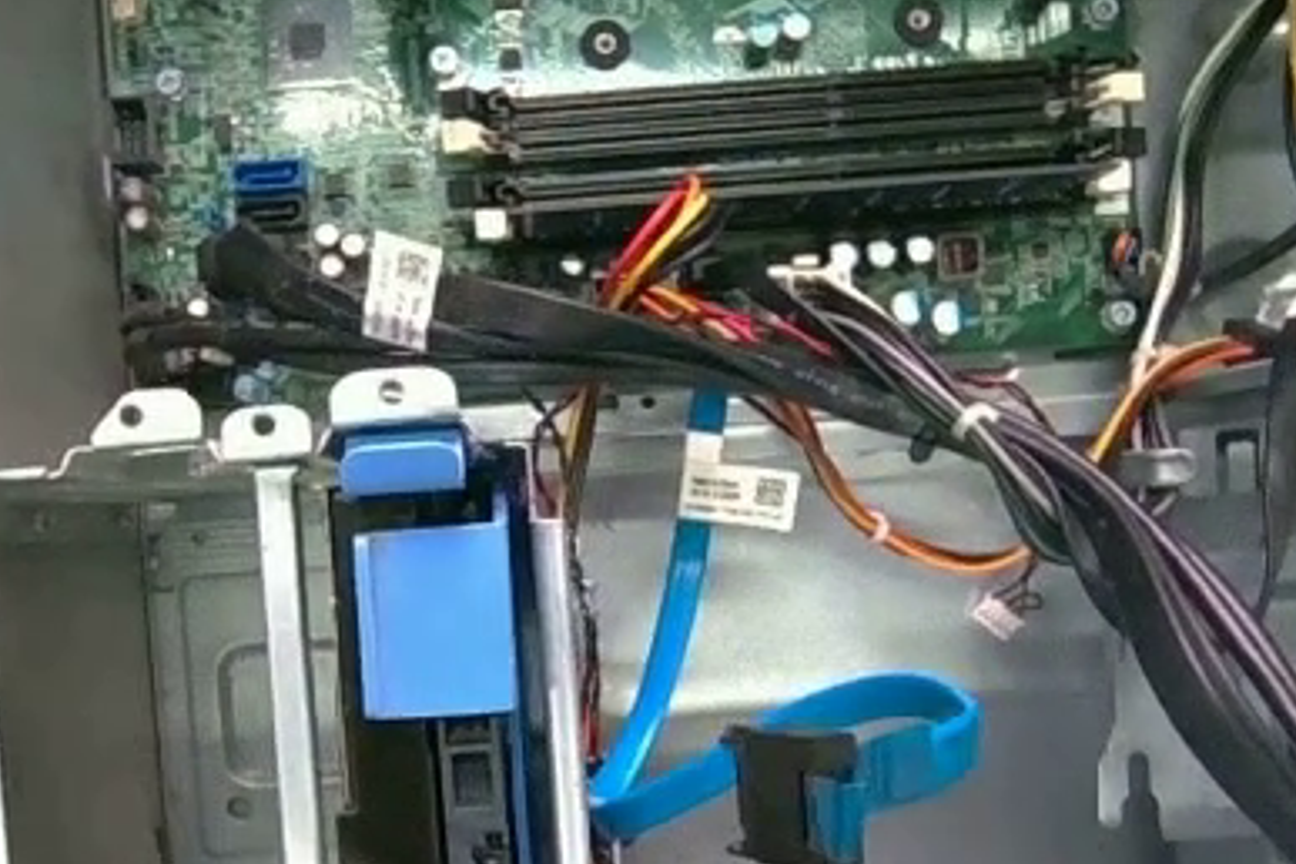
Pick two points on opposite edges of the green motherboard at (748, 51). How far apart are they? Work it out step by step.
True size ≈ 24.2 cm
Endpoints: (108, 51), (1130, 51)
Size in pixels = 1130 - 108 = 1022 px
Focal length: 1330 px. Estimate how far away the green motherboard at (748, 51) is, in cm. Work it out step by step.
Distance = focal length × true size / size in pixels = 1330 × 24.2 / 1022 = 31.5 cm
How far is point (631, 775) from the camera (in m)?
0.268
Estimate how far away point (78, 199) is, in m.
0.289
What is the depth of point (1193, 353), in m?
0.291
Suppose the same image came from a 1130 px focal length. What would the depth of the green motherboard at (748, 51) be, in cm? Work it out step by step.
Distance = focal length × true size / size in pixels = 1130 × 24.2 / 1022 = 26.8 cm
